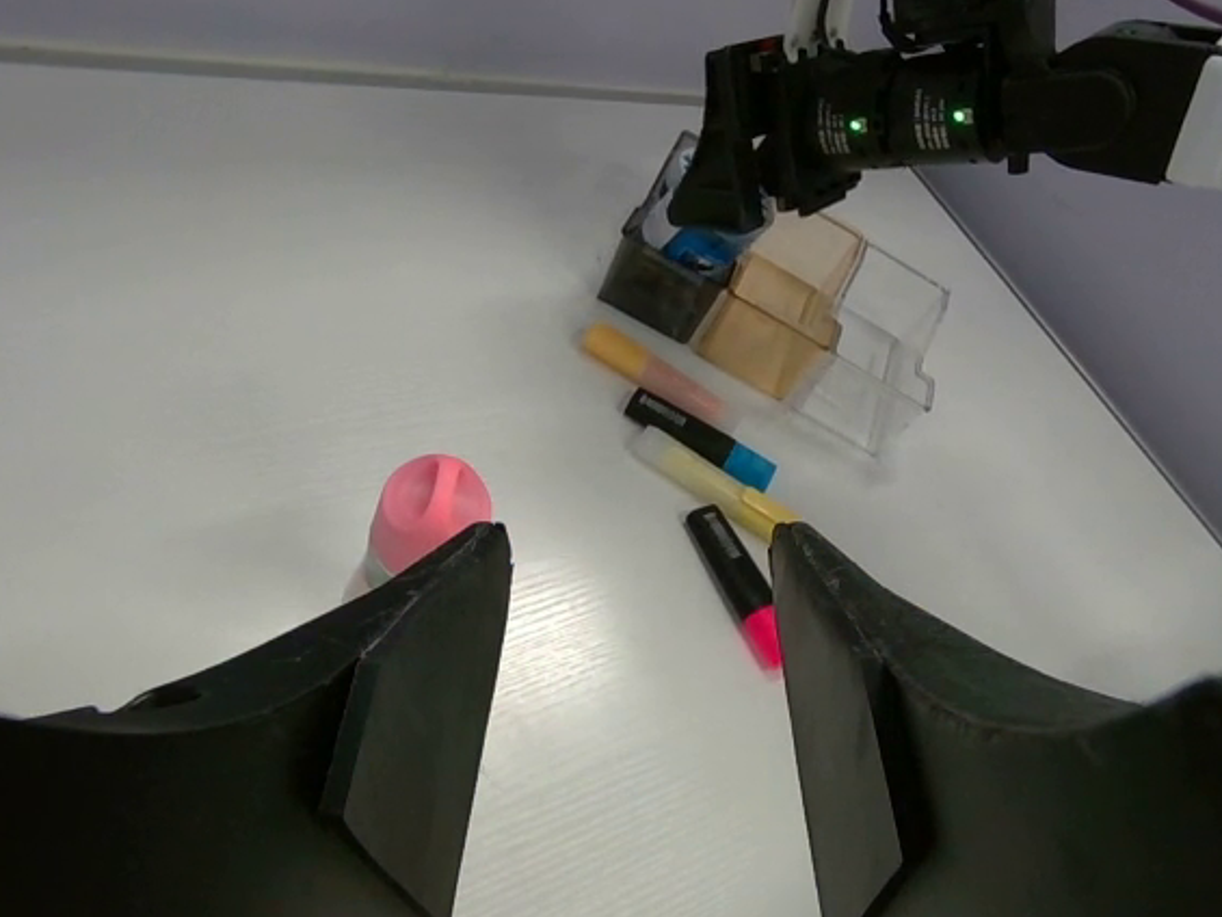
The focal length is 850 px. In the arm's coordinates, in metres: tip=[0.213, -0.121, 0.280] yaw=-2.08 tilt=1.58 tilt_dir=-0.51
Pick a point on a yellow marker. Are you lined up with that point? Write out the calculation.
Yellow marker: at (753, 509)
Going straight down, the gripper lands at: (404, 877)
Gap right in the picture ≈ 0.170 m
Gap up in the picture ≈ 0.219 m
Picture right, in the arm's axes = (cos(yaw), sin(yaw)) = (cos(-2.08), sin(-2.08)) = (-0.487, -0.873)
Picture up, in the arm's axes = (-sin(yaw), cos(yaw)) = (0.873, -0.487)
Move = gap right × picture right + gap up × picture up = 0.170 × (-0.487, -0.873) + 0.219 × (0.873, -0.487) = (0.108, -0.255) m
New position = tip + move = (0.213, -0.121) + (0.108, -0.255) = (0.321, -0.376) m
Length of the move = √(0.108² + (-0.255)²) = 0.277 m
Lined up (within 0.02 m)? 0.277 ≥ 0.02, so no
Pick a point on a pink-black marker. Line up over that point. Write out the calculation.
Pink-black marker: at (742, 585)
Going straight down, the gripper lands at: (404, 877)
Gap right in the picture ≈ 0.159 m
Gap up in the picture ≈ 0.164 m
Picture right, in the arm's axes = (cos(yaw), sin(yaw)) = (cos(-2.08), sin(-2.08)) = (-0.487, -0.873)
Picture up, in the arm's axes = (-sin(yaw), cos(yaw)) = (0.873, -0.487)
Move = gap right × picture right + gap up × picture up = 0.159 × (-0.487, -0.873) + 0.164 × (0.873, -0.487) = (0.066, -0.219) m
New position = tip + move = (0.213, -0.121) + (0.066, -0.219) = (0.279, -0.340) m
Length of the move = √(0.066² + (-0.219)²) = 0.229 m
Lined up before moving (within 0.02 m)? 0.229 ≥ 0.02, so no
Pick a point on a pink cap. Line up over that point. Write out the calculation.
Pink cap: at (435, 496)
Going straight down, the gripper lands at: (404, 877)
Gap right in the picture ≈ -0.026 m, after correcting for the viewing angle (in raw pixels, the point is right of the landing spot)
Gap up in the picture ≈ 0.099 m
Picture right, in the arm's axes = (cos(yaw), sin(yaw)) = (cos(-2.08), sin(-2.08)) = (-0.487, -0.873)
Picture up, in the arm's axes = (-sin(yaw), cos(yaw)) = (0.873, -0.487)
Move = gap right × picture right + gap up × picture up = -0.026 × (-0.487, -0.873) + 0.099 × (0.873, -0.487) = (0.099, -0.026) m
New position = tip + move = (0.213, -0.121) + (0.099, -0.026) = (0.312, -0.147) m
Length of the move = √(0.099² + (-0.026)²) = 0.102 m
Lined up before moving (within 0.02 m)? 0.102 ≥ 0.02, so no
